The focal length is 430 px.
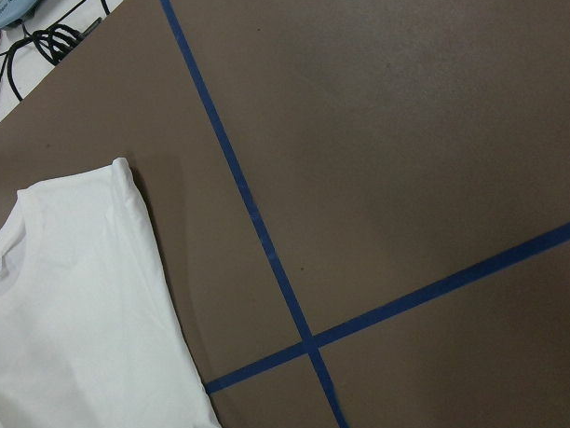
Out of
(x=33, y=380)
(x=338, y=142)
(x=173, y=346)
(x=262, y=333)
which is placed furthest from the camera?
(x=33, y=380)

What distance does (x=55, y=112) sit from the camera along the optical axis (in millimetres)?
501

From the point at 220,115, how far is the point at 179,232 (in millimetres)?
117

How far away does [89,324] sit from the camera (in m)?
0.46

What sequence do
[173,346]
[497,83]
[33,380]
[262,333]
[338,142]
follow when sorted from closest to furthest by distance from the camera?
[497,83], [338,142], [262,333], [173,346], [33,380]

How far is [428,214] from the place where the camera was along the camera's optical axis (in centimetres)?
31.0

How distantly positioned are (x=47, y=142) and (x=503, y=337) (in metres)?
0.51

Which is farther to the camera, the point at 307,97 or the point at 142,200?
the point at 142,200

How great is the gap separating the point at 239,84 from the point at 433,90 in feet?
0.56

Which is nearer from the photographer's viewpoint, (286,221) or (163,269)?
(286,221)

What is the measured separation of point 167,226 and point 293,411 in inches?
7.99

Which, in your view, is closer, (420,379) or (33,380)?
(420,379)

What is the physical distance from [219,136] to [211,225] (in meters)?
0.08

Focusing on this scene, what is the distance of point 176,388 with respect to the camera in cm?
39.4

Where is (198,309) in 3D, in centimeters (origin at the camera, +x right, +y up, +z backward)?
(-7.9, -8.7, -39.6)

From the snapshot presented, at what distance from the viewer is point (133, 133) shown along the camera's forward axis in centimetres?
44.4

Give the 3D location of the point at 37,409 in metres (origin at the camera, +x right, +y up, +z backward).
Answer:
(-0.278, -0.220, -0.486)

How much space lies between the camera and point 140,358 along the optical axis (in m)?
0.42

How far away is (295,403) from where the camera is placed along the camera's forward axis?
1.144 ft

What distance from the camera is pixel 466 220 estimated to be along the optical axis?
0.30 m

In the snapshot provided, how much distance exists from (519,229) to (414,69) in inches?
5.37

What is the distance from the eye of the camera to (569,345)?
0.883ft

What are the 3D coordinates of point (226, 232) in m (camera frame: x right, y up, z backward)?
(-0.052, -0.017, -0.387)
